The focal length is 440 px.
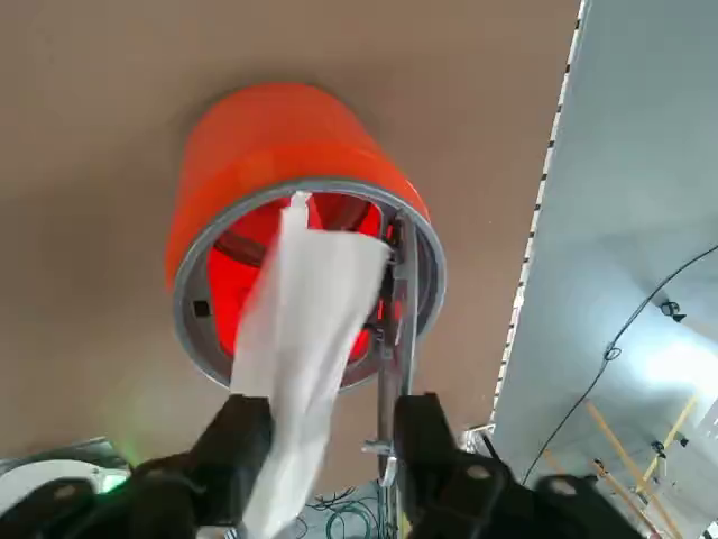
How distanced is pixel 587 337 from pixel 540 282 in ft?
1.668

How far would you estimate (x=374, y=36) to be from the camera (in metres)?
0.377

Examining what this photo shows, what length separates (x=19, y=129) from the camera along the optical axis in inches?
13.73

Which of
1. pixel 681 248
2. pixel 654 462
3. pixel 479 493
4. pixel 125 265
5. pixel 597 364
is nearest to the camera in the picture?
pixel 479 493

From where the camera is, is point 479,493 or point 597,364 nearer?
point 479,493

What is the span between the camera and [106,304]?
45.4 centimetres

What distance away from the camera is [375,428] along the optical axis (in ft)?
2.289

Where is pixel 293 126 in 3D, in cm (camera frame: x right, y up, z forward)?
(-4.4, 9.4, 27.4)

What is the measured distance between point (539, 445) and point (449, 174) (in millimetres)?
2420

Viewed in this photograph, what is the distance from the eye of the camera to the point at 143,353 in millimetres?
500

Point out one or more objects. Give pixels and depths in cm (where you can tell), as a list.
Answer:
- white tissue (301, 320)
- bin (270, 139): 25.6 cm

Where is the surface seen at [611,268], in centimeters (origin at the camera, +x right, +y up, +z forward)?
(102.5, 2.2, 177.1)

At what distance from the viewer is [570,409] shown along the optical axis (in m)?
2.311

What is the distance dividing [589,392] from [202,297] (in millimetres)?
2472

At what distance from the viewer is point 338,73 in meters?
0.387

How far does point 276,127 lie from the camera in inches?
10.74

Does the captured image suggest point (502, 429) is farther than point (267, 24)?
Yes

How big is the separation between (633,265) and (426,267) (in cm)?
188.1
